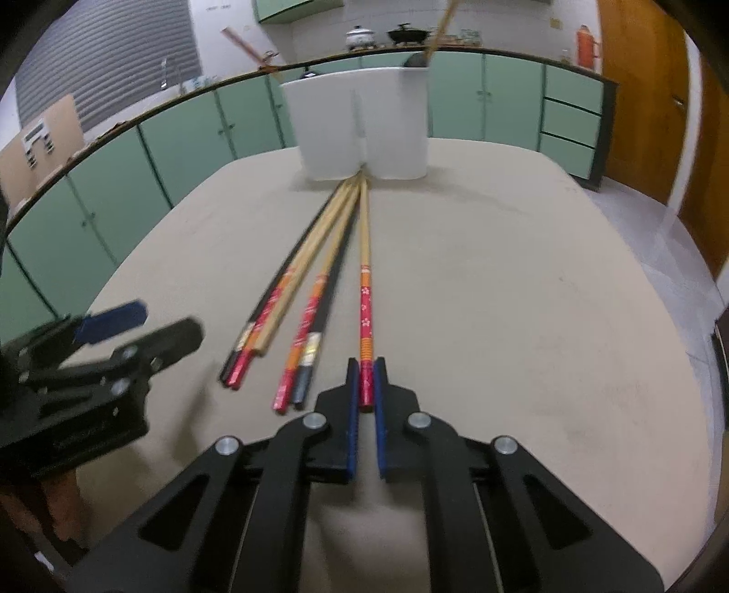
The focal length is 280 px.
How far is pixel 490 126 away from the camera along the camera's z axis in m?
1.381

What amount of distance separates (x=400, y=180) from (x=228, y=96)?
63.78 inches

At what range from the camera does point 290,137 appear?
1761 millimetres

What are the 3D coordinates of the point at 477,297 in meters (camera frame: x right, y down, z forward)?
(0.067, -0.001, 0.159)

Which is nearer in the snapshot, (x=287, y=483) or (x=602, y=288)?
(x=287, y=483)

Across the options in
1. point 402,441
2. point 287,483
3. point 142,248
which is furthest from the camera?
point 142,248

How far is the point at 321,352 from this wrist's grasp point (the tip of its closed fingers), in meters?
0.031

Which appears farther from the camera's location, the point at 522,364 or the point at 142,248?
the point at 142,248

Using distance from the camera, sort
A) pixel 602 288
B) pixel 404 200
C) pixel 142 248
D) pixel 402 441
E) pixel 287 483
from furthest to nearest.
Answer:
pixel 142 248 > pixel 404 200 > pixel 602 288 > pixel 402 441 > pixel 287 483

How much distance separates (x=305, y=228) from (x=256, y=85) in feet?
5.931

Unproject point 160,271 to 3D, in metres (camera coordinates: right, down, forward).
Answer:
(-0.209, -0.028, 0.227)

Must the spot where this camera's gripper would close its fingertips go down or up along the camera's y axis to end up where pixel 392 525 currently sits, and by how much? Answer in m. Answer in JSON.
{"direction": "down", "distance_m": 0.053}

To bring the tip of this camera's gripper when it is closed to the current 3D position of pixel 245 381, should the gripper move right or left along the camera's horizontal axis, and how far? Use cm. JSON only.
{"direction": "left", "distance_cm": 6.7}

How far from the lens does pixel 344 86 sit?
208 mm

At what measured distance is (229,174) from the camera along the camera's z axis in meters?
0.398

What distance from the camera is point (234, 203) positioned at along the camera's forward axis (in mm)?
303

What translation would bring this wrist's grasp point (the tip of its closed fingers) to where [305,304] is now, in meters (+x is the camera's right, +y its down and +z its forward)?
(-0.039, -0.033, 0.043)

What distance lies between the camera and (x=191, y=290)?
0.198m

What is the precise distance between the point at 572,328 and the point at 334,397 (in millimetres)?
139

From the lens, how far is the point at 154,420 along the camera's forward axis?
0.121m

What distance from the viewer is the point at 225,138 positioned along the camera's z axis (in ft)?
4.229

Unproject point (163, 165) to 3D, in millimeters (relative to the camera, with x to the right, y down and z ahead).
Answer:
(-1055, -696, 1046)

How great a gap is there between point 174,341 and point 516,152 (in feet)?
1.514

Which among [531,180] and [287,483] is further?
[531,180]

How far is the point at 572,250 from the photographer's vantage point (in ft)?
0.585

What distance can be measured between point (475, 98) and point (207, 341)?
1.856m

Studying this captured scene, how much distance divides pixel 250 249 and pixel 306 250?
0.058 metres
